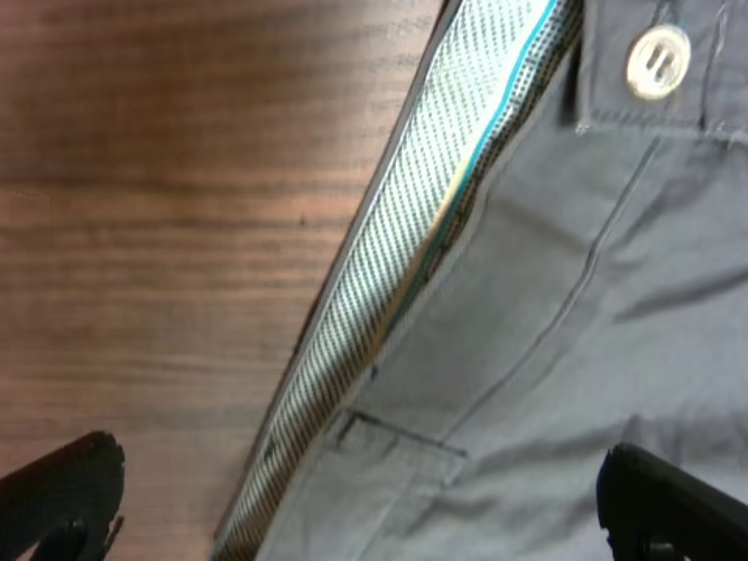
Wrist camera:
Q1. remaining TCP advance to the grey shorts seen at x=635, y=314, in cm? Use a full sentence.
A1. The approach-axis offset between the TCP and the grey shorts seen at x=635, y=314 is 5.0cm.

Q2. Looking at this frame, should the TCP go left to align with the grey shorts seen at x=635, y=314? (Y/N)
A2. N

